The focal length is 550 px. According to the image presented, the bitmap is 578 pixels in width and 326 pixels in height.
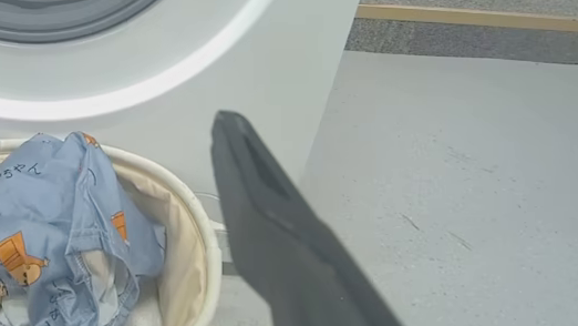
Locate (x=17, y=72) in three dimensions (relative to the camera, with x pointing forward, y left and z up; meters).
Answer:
(0.497, 0.265, 0.084)

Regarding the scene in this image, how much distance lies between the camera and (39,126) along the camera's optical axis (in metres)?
0.523

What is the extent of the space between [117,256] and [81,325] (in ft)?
0.200

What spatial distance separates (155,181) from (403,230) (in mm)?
460

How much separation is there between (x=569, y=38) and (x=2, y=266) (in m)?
1.402

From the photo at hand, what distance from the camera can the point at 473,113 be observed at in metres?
1.203

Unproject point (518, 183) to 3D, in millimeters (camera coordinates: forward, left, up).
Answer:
(1052, -364, -26)

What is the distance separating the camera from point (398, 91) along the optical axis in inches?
48.09

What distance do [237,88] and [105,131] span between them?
142 millimetres

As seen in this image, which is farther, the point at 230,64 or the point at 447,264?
the point at 447,264

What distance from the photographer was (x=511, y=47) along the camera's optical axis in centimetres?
144.8

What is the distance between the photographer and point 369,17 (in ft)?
4.162

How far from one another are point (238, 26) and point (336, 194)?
465mm

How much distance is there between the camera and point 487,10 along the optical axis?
134.9 cm

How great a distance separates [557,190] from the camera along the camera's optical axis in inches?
41.82

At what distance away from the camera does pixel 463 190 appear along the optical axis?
100.2cm

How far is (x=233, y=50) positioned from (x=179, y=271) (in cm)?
20.6

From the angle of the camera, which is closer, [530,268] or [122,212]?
[122,212]

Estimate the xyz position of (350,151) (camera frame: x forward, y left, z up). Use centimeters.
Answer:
(101.9, -10.0, 2.2)

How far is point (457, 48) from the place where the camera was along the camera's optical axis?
4.658ft

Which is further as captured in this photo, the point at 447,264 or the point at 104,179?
the point at 447,264
